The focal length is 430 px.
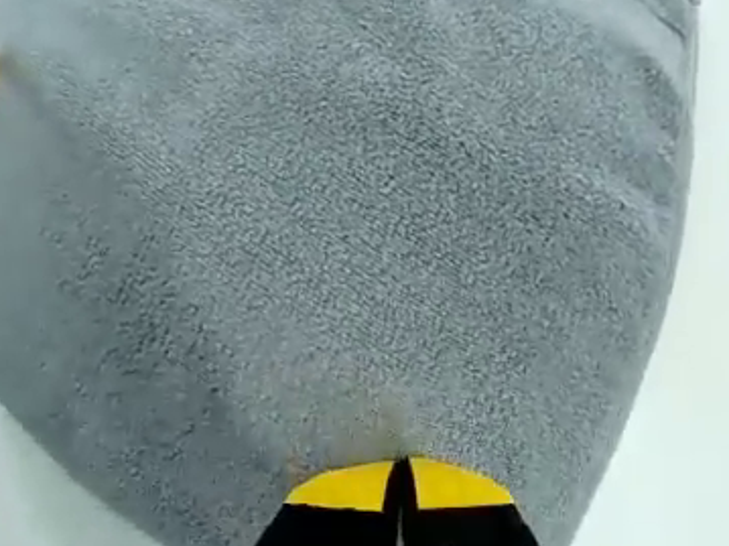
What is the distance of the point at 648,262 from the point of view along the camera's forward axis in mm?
131

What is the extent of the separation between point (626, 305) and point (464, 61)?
10.1 cm

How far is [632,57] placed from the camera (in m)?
0.138

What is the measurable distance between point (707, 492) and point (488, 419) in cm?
12.4

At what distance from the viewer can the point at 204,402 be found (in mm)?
110

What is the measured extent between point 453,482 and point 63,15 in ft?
0.680

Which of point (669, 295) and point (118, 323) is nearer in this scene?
point (118, 323)

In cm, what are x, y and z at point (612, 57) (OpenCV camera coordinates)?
(9.9, -8.8, 13.7)

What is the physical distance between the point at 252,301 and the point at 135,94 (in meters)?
0.078

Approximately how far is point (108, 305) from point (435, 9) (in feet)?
0.474

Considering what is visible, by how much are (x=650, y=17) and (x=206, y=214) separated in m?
0.217

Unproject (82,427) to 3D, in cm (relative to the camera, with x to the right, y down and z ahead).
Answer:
(-8.7, 4.7, 10.4)

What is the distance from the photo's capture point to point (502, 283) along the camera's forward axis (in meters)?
0.125

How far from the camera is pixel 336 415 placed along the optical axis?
0.115 meters

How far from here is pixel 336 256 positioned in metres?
0.120

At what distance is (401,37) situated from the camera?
128 mm

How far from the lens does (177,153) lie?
116mm

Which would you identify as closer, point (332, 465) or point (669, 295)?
point (332, 465)

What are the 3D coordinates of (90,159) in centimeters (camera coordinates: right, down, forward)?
(-8.6, -3.5, 11.1)

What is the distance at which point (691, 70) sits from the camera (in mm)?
152
